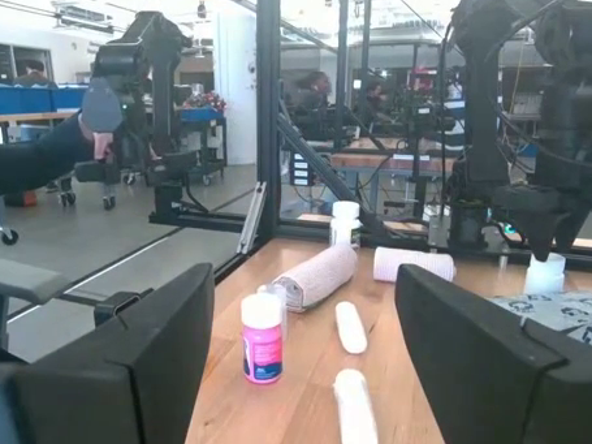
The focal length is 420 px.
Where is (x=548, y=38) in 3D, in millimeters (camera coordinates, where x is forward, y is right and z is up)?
(484, 279, 204)

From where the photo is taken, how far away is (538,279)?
0.58 metres

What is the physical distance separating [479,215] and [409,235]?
128 mm

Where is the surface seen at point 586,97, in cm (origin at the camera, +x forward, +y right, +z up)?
(43.7, 28.8, 12.4)

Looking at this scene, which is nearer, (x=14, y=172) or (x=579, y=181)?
(x=579, y=181)

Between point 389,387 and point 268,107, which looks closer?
point 389,387

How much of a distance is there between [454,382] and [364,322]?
442 mm

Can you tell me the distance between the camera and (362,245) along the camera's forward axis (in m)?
0.78

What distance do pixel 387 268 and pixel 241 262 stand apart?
0.24 m

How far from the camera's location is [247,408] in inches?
14.12

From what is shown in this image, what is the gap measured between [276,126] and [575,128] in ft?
1.54

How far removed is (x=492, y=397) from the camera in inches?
2.79

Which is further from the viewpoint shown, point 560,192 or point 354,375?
point 560,192

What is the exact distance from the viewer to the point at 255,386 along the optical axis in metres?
0.39

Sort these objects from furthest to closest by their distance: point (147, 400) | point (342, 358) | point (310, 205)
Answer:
point (310, 205)
point (342, 358)
point (147, 400)

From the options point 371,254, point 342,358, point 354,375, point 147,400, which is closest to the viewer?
point 147,400

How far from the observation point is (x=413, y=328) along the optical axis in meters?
0.10

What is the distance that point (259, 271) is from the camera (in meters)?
0.66

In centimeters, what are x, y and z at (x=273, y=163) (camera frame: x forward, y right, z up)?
(79.7, -4.4, 11.1)

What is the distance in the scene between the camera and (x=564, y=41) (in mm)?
460

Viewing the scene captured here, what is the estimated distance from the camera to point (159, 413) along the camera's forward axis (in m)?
0.07

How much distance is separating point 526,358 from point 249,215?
0.73 m

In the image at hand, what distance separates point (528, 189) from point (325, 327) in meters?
0.27
